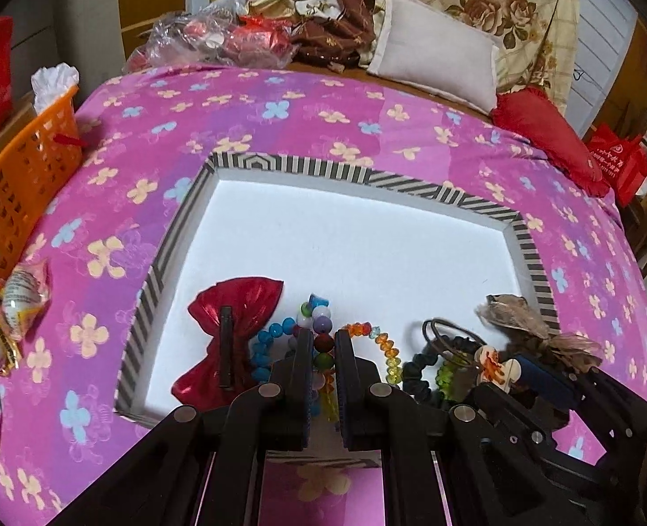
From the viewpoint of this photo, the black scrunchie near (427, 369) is 0.179 m away.
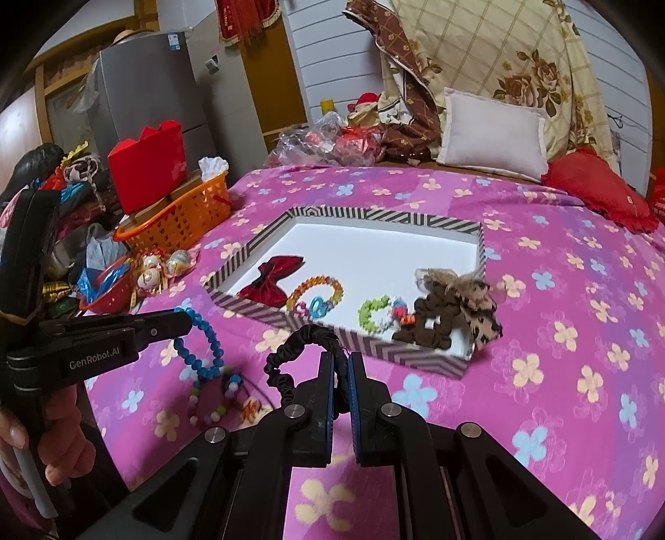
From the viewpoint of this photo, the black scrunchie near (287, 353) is 0.151 m away.
